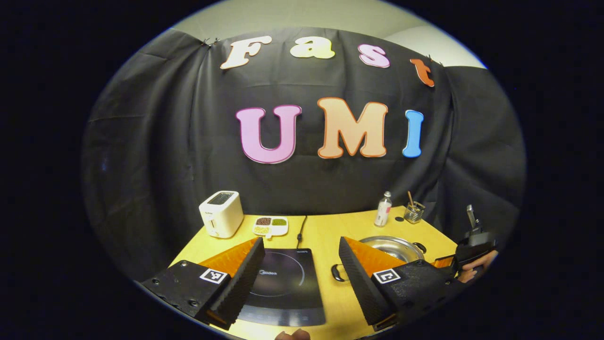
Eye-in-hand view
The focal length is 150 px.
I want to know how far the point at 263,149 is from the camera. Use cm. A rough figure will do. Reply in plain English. 66 cm.
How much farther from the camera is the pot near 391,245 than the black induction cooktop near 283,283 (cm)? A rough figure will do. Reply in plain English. 10 cm, approximately.
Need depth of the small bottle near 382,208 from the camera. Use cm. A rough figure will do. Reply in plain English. I'd estimate 59 cm.
